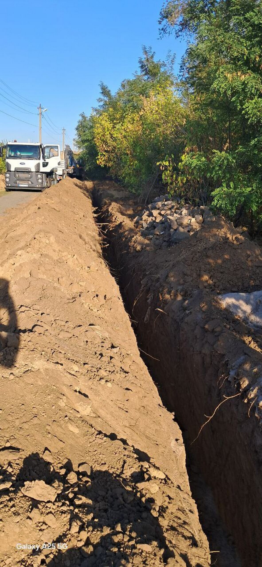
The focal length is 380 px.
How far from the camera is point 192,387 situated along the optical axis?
607 centimetres

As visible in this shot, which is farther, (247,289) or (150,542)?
(247,289)

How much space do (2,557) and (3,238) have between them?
22.9 ft

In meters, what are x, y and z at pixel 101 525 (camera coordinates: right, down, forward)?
(-0.22, 1.75, 2.78)

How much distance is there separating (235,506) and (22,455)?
3.05m

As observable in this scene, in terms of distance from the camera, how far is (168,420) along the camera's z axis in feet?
16.5

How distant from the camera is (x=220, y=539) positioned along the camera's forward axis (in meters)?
4.73

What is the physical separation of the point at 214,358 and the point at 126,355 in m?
1.31

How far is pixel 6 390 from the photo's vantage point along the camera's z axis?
364 cm

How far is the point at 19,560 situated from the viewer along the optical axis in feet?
7.89

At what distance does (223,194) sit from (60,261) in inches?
154

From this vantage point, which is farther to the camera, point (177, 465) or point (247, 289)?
point (247, 289)

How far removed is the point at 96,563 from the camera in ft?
8.26

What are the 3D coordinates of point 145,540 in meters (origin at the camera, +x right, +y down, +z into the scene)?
(0.11, 1.90, 2.84)

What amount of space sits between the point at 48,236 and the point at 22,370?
413 cm

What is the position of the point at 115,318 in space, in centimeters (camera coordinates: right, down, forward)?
(-26, 58, 646)

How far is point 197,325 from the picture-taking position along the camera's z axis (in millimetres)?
6293

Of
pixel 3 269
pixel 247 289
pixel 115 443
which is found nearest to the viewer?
pixel 115 443

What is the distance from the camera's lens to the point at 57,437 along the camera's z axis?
3.42m

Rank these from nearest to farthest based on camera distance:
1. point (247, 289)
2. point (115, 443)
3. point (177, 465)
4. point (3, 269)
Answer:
1. point (115, 443)
2. point (177, 465)
3. point (3, 269)
4. point (247, 289)

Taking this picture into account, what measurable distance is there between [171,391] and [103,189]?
1637cm

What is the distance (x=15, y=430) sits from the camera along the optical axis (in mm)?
3246

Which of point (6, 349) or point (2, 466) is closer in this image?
point (2, 466)
